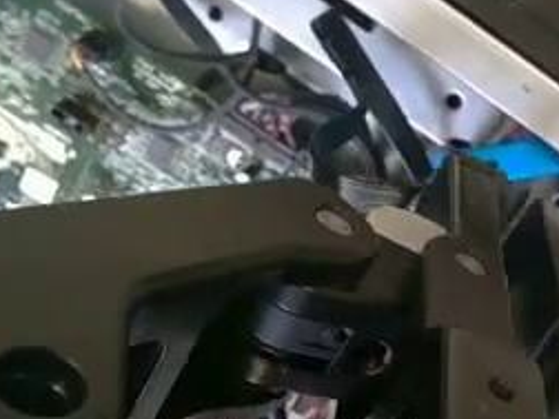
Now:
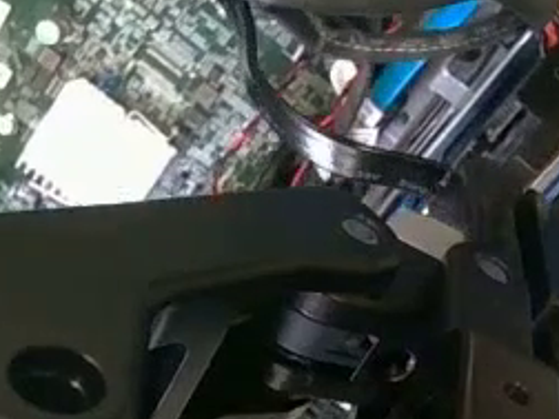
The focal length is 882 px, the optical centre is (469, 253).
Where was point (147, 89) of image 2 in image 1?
hidden
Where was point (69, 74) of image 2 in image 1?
hidden
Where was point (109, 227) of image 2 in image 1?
on the gripper
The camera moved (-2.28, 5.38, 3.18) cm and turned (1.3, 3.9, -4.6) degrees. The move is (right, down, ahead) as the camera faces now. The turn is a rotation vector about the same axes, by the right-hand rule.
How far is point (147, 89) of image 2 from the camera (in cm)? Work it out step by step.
Match in image 1: hidden, so can't triangulate
Estimated depth ≈ 31.9 cm
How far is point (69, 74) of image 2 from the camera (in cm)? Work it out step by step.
Match in image 1: hidden, so can't triangulate
Estimated depth ≈ 31.8 cm
